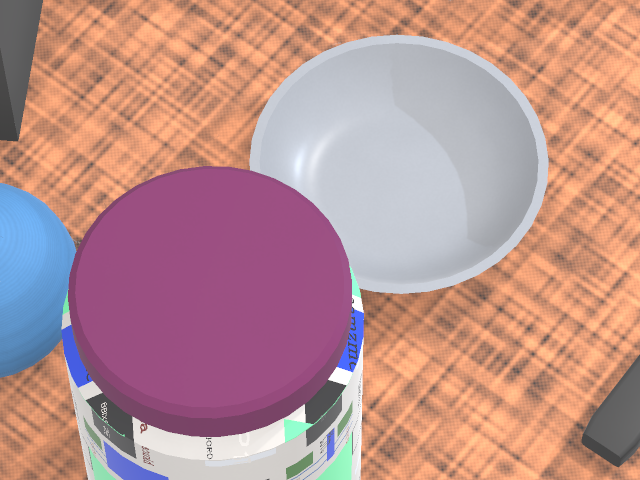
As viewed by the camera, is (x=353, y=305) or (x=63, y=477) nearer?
(x=353, y=305)

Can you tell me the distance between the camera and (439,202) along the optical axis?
844 mm

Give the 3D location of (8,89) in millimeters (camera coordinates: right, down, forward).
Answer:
(-92, -44, 832)

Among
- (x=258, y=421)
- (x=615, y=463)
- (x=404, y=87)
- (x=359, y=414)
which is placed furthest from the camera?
(x=404, y=87)

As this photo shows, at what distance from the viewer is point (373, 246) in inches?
32.95

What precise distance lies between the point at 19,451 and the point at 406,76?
0.539ft

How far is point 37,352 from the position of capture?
31.28 inches

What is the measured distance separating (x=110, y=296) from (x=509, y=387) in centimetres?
16.1

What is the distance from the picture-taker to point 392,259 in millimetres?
834

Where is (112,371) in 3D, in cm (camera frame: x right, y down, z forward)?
(-5.1, 3.2, 69.2)

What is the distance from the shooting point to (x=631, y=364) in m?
0.82

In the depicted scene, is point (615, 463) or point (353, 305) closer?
point (353, 305)

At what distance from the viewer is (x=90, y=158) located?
856 millimetres

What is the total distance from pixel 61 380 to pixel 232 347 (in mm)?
137

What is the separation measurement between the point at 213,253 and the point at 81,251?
3.3 cm

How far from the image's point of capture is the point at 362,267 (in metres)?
0.83

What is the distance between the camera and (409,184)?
847mm

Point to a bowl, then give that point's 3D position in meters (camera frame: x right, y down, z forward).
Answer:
[408,158], at (0.027, -0.024, 0.851)
